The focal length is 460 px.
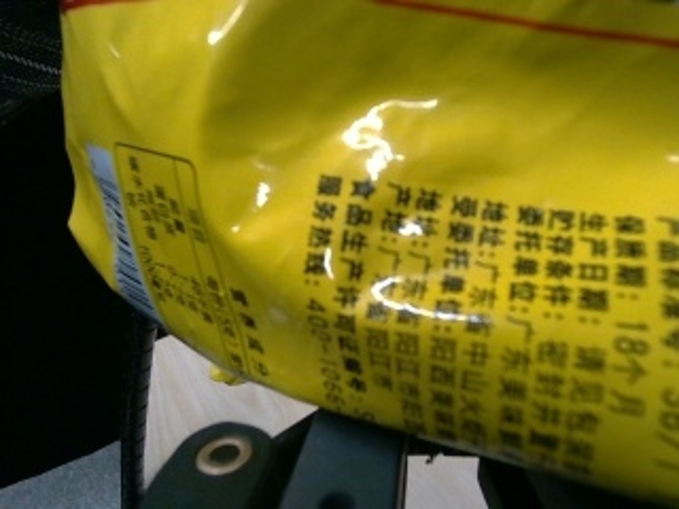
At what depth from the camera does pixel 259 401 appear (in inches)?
11.97

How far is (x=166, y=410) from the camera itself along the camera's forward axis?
32.2cm

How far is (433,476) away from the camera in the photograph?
0.217 metres

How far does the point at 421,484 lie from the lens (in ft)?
0.701
